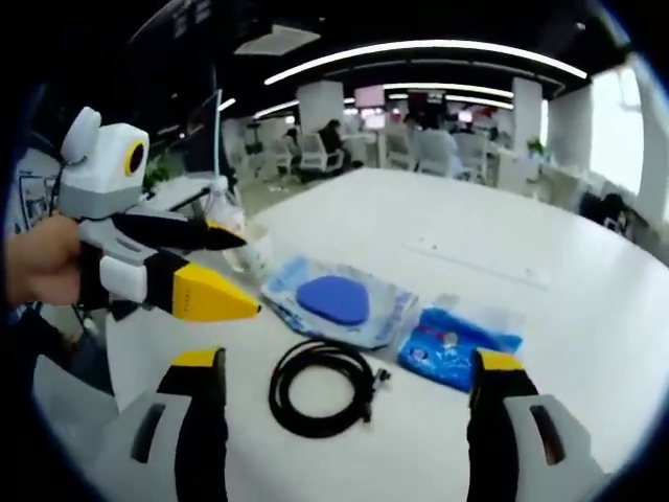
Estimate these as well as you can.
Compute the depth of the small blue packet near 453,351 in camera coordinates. About 20.8 cm
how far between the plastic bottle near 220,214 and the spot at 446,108 About 322.6 cm
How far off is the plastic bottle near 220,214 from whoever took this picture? About 33.1 cm
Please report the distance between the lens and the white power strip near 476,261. About 35.8 cm
